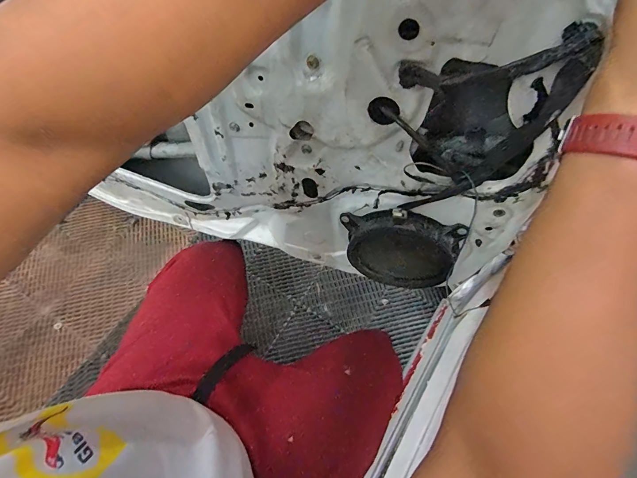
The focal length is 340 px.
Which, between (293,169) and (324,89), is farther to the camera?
(293,169)

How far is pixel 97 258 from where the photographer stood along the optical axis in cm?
104.6

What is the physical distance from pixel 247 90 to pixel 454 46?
0.768 feet

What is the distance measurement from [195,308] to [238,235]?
165mm

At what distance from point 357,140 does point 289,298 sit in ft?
2.216

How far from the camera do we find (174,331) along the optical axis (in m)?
0.616

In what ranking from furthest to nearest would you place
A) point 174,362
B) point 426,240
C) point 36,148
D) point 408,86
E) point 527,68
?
point 174,362 → point 426,240 → point 408,86 → point 527,68 → point 36,148

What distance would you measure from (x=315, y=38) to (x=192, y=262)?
0.504 meters

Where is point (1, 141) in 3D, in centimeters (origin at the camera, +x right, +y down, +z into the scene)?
(-14.8, -4.5, 16.1)

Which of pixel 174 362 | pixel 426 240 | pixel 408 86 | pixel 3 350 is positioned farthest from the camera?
pixel 3 350

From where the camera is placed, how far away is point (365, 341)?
0.630 m

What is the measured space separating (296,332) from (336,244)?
43.0 cm

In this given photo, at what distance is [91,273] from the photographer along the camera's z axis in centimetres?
102.7

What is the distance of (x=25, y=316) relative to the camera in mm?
952

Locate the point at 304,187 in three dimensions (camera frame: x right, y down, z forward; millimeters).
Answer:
(-22, -78, 527)

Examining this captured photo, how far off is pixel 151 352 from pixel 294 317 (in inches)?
17.88

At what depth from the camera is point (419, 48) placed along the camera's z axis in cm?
31.2

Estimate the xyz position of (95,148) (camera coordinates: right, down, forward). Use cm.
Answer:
(-12.0, -4.9, 18.5)

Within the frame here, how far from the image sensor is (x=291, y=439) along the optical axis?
525 mm

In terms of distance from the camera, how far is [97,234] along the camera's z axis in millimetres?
1076

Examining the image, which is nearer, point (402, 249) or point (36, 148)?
point (36, 148)

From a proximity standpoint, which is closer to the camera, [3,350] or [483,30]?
[483,30]

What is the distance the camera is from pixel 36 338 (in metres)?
0.924
